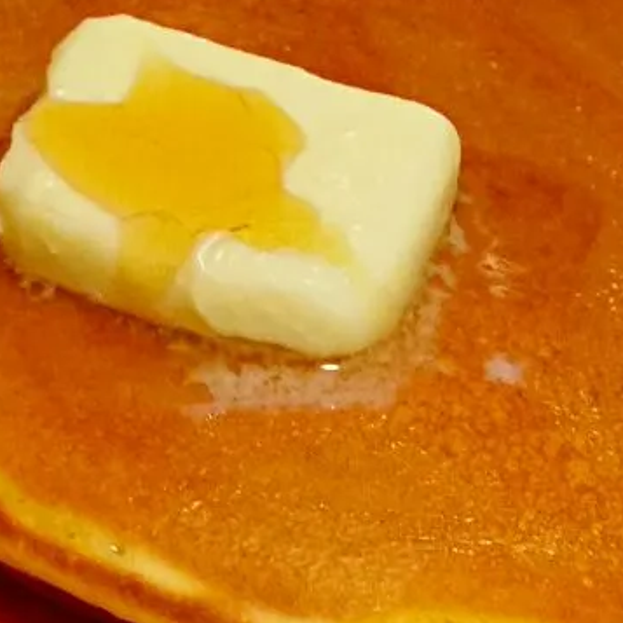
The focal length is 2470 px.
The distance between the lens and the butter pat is 8.6 inches.
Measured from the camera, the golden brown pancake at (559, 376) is 8.6 inches away.
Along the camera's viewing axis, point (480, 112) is 9.4 inches out.
